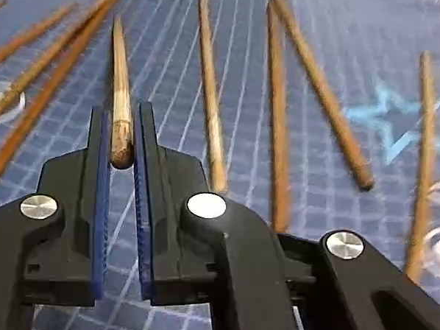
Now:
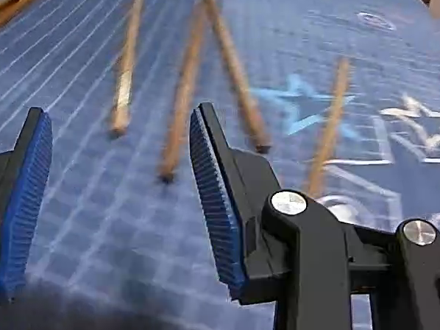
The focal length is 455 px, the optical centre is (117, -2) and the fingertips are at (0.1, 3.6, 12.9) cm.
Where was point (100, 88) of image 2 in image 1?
[190, 138]
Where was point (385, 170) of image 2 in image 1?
out of view
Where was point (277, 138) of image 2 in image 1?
[378, 170]
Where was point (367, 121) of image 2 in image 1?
out of view
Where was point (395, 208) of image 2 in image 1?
out of view
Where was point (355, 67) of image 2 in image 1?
[436, 62]
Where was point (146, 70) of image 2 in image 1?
[232, 106]
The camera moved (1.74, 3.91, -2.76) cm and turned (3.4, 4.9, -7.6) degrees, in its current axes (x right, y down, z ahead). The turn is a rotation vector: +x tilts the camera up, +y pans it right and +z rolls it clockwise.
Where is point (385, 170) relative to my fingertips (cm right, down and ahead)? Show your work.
Match in image 1: out of view, so can't triangulate
Depth by eye ≈ 19.7 cm
Right of the camera ≈ 14.2 cm
Down from the camera ≈ 9.0 cm
From the fingertips = (right, down, depth) - fingertips = (14.2, 9.0, 19.7) - (0.1, 3.6, 12.9) = (14.1, 5.4, 6.8) cm
If I closed now, would that point be between the fingertips? no
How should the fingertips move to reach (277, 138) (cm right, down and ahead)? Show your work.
Match in image 1: (378, 170)
Lens distortion: too large to triangulate
Depth by eye ≈ 22.1 cm
Right of the camera ≈ 8.4 cm
Down from the camera ≈ 7.4 cm
From the fingertips = (right, down, depth) - fingertips = (8.4, 7.4, 22.1) - (0.1, 3.6, 12.9) = (8.3, 3.8, 9.2) cm
If I closed now, would that point be between the fingertips? no
